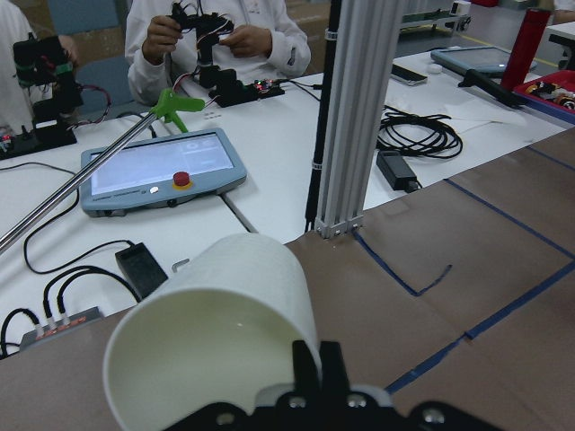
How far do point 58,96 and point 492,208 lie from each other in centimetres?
89.6

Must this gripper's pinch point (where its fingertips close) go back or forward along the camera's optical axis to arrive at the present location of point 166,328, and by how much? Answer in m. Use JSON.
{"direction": "forward", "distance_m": 0.021}

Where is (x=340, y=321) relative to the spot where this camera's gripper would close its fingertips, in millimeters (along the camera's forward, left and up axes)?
(323, -46, -63)

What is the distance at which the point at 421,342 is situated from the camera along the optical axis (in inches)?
18.31

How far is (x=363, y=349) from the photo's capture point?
0.46 meters

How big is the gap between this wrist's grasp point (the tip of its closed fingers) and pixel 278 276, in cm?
3.8

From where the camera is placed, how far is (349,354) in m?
0.45

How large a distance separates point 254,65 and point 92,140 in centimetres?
58.5

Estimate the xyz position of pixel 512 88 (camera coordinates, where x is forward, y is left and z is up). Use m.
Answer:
(1.228, -0.658, 0.381)

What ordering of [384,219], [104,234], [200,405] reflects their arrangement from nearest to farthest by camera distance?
[200,405], [384,219], [104,234]

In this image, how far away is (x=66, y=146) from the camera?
0.92 metres

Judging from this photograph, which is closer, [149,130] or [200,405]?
[200,405]

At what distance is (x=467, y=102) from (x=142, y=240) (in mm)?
969

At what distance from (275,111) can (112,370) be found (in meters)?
1.00

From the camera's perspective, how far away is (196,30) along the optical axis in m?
1.04

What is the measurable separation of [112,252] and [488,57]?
1.34m

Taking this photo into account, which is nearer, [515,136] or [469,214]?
[469,214]

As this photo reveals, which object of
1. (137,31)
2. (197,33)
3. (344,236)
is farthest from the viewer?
(137,31)

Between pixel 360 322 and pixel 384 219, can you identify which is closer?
pixel 360 322

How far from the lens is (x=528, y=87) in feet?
3.93

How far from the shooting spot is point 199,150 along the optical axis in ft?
2.83

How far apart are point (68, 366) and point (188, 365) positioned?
31.2 centimetres

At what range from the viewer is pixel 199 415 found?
106 mm

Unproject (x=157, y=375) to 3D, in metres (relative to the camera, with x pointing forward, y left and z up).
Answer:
(0.173, 0.055, -0.066)

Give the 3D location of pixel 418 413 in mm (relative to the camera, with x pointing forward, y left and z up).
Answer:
(107, -33, -51)

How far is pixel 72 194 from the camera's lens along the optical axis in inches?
30.21

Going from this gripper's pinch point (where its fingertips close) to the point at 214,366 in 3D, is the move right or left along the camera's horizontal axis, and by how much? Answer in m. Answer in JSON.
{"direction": "left", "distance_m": 0.047}
